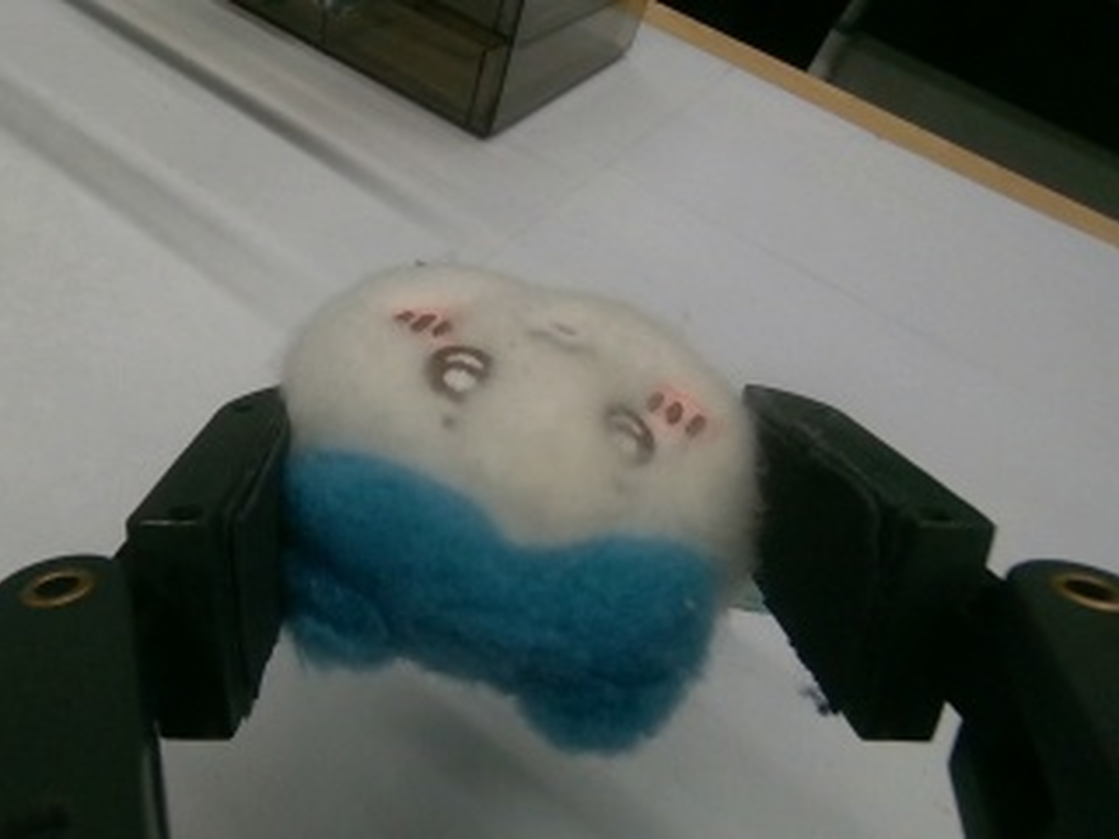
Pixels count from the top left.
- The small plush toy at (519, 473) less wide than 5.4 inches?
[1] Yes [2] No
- [1]
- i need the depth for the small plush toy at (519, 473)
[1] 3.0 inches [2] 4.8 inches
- [1]
